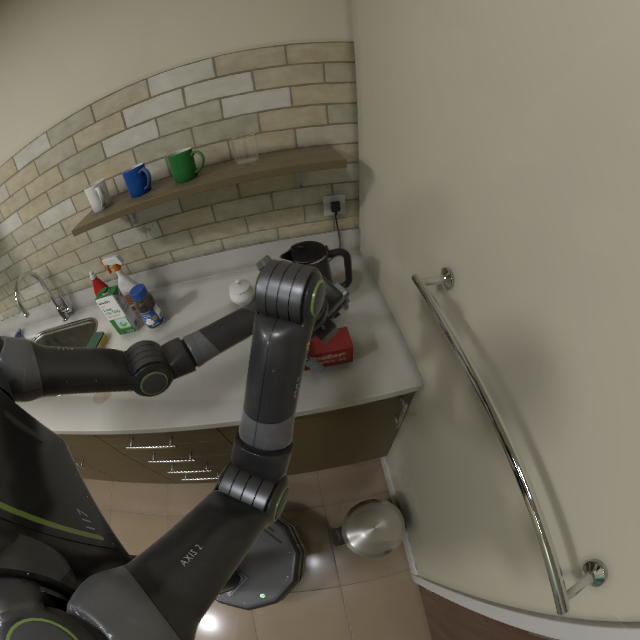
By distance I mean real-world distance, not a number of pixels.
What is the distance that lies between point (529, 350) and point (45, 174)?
150.6 centimetres

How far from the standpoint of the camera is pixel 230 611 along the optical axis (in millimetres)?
834

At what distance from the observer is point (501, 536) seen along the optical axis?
36.2 centimetres

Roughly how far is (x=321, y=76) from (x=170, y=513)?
2123mm

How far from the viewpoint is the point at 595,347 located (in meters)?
0.203

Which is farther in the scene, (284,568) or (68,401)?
(284,568)

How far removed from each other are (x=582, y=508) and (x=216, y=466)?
118.9 centimetres

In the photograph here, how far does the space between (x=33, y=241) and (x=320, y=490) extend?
1.869m

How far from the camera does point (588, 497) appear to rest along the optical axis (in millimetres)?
188

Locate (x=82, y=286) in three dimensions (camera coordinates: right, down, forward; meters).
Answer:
(-1.126, -0.159, 1.021)

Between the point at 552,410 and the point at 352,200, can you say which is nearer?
the point at 552,410

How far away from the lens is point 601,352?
0.195 m

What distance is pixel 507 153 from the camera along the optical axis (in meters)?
0.273

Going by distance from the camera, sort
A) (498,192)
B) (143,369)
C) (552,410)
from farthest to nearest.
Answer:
(143,369), (498,192), (552,410)

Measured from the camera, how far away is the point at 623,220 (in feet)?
0.466

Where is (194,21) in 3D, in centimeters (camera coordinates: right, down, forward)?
(-37.9, -90.2, 45.8)

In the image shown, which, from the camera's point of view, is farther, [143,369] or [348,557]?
[348,557]

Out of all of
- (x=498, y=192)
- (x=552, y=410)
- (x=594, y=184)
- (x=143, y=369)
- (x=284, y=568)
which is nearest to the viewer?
(x=594, y=184)

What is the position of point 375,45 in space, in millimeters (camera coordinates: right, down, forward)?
(144, -712, 487)

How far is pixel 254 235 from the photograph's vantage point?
1.063 m

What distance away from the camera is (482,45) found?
8.39 inches

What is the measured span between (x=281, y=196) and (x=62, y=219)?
93.6 centimetres

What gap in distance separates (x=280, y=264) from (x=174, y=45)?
2.958ft
